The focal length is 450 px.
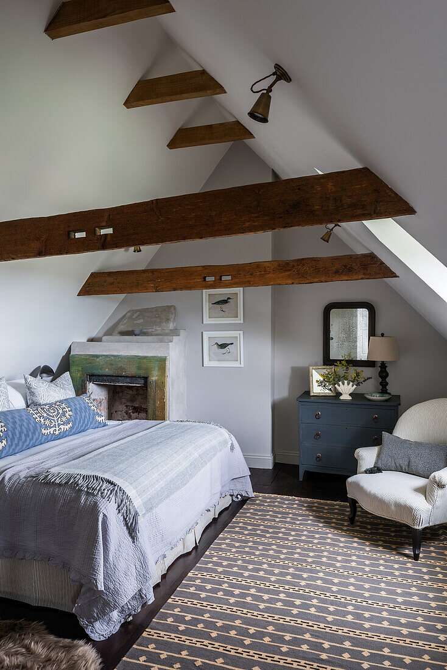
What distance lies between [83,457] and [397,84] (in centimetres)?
252

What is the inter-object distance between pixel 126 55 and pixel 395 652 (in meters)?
3.70

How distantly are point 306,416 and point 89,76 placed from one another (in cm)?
332

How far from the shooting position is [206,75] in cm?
307

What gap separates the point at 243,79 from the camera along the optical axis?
2416mm

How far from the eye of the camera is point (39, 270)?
13.2ft

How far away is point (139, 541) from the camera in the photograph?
2295 mm

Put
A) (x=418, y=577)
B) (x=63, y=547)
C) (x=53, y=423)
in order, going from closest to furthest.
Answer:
(x=63, y=547) → (x=418, y=577) → (x=53, y=423)

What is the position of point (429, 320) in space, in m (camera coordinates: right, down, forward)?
(1.91, -0.13, 4.21)

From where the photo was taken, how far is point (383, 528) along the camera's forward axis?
3.35m

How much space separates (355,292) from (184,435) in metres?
2.47

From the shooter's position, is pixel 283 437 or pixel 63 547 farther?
pixel 283 437

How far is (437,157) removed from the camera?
45.8 inches

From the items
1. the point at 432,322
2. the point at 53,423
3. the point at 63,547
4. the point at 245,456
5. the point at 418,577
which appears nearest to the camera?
the point at 63,547

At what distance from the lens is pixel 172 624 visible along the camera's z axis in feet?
7.32

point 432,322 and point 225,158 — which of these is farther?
point 225,158

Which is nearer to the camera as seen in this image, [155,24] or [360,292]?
[155,24]

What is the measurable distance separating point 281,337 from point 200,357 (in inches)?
36.9

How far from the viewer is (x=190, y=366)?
17.0ft

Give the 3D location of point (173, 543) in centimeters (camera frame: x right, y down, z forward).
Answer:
(-29, 120, 262)

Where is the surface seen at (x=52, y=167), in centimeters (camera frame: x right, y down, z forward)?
(-123, -121, 327)

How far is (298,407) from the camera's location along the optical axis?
498 cm

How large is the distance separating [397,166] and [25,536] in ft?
7.96
